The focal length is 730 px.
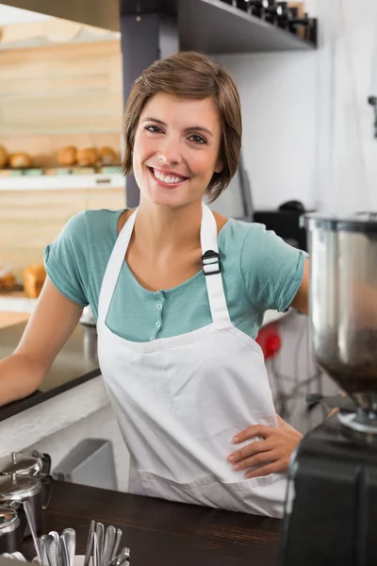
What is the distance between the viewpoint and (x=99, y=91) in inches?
117

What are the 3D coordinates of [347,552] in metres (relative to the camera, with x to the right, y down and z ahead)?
(0.15, 0.26, 0.70)

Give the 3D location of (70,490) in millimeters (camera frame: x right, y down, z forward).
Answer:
(-214, 374, 1312)

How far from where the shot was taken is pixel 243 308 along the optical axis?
4.36 ft

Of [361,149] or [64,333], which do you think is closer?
[64,333]

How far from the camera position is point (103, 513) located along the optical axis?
1.21m

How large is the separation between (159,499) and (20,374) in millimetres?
338

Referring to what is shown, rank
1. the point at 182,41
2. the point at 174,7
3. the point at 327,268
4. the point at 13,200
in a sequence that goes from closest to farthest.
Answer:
the point at 327,268, the point at 174,7, the point at 182,41, the point at 13,200

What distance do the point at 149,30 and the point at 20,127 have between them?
1.48m

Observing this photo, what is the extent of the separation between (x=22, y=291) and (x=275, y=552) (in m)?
2.29

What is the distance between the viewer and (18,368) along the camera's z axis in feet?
4.37

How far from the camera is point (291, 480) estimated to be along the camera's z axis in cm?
72

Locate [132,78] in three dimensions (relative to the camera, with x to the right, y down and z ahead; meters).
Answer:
(-0.15, -0.55, 1.96)

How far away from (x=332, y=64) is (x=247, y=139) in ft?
1.58

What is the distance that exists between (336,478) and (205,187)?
2.55 ft

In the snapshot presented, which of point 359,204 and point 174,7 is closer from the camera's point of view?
point 174,7

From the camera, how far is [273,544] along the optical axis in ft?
3.62

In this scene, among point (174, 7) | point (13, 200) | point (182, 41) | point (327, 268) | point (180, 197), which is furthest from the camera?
point (13, 200)

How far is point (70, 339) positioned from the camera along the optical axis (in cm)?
189

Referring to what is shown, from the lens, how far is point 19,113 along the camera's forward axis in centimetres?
322

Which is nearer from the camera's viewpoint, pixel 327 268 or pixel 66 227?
pixel 327 268

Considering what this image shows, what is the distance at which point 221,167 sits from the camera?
4.58ft

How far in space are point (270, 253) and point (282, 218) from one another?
5.74 feet
